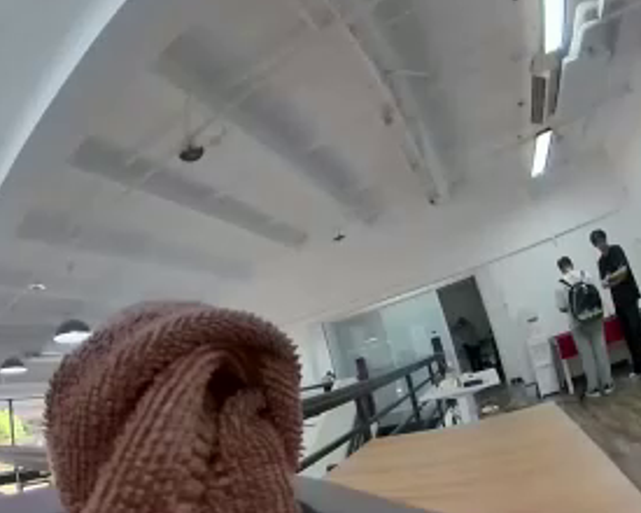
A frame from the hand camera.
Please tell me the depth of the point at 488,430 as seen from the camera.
133.4 cm from the camera.
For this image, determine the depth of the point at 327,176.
Maybe 512.2 cm.
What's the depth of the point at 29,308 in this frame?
I'd estimate 539.1 cm.
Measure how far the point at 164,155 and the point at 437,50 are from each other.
About 300.7 cm.
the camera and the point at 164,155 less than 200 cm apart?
no
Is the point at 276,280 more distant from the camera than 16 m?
no
